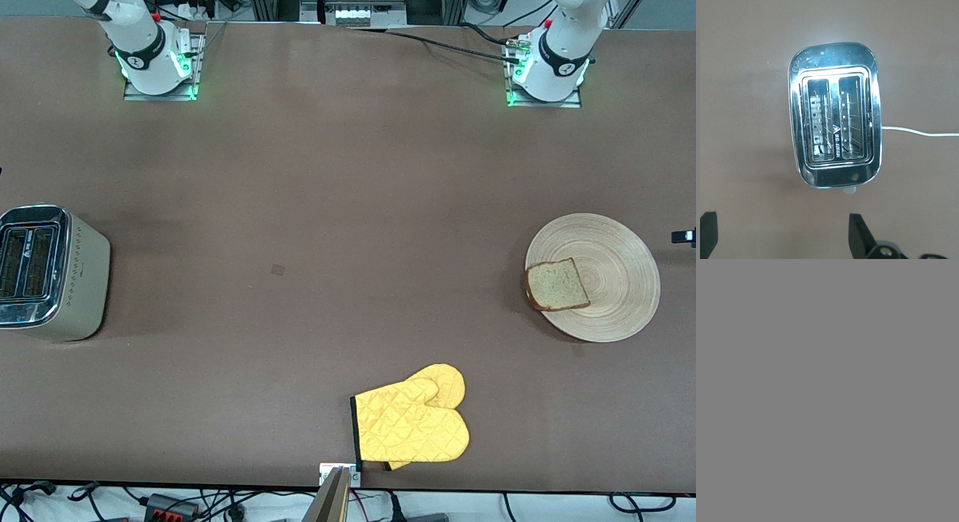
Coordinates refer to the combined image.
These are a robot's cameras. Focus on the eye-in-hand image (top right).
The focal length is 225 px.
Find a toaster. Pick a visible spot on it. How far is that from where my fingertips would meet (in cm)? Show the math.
Where the fingertips would meet: at (785, 218), depth ≈ 16.4 cm
Toaster: at (834, 115), depth ≈ 38.5 cm
Ahead = object depth − fingertip depth = 38.5 − 16.4 = 22.1 cm
Right of the fingertips ≈ 7.0 cm
Down from the fingertips ≈ -9.7 cm
Straight-line distance = √(ahead² + right² + down²) = √(22.1² + 7.0² + (-9.7)²) = 25.1 cm
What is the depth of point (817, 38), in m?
0.54
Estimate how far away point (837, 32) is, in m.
0.54
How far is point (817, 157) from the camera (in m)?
0.40
